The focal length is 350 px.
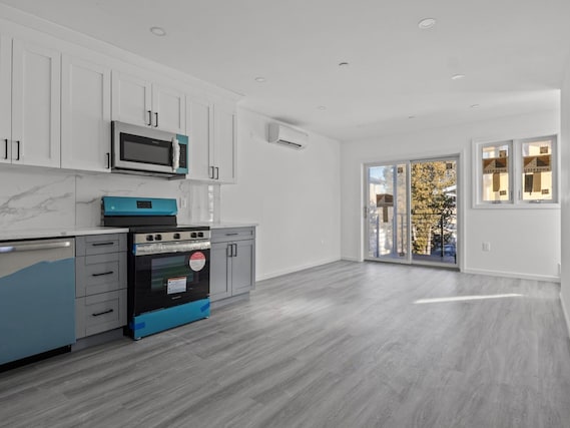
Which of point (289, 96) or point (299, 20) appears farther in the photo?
point (289, 96)

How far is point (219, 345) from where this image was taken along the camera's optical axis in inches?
109

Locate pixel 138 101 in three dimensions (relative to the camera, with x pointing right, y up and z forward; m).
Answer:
(-1.39, 1.06, 3.31)

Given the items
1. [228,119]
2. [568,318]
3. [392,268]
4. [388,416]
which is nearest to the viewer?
[388,416]

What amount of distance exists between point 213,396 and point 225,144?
2.88 m

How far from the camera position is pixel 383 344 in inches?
110

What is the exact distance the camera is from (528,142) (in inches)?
210

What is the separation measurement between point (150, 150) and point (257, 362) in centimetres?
212

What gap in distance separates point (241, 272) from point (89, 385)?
202cm

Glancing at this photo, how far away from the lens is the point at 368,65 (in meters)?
3.50

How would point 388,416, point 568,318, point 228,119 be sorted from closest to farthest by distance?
point 388,416 → point 568,318 → point 228,119

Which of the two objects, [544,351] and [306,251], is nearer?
[544,351]

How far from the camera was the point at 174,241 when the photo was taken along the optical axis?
317cm

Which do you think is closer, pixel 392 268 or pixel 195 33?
pixel 195 33

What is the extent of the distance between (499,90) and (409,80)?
4.04 feet

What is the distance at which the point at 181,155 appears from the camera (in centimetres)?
356

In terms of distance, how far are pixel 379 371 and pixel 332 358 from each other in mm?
347

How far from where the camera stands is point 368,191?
704 centimetres

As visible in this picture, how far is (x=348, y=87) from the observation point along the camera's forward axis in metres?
4.10

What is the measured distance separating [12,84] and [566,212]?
4.72 m

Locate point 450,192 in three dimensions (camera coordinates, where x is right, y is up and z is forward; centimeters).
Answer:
(284, 36, 607)

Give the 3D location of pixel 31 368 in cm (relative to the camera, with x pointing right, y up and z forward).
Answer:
(-173, -105, 237)

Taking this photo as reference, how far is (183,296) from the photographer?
3236 mm
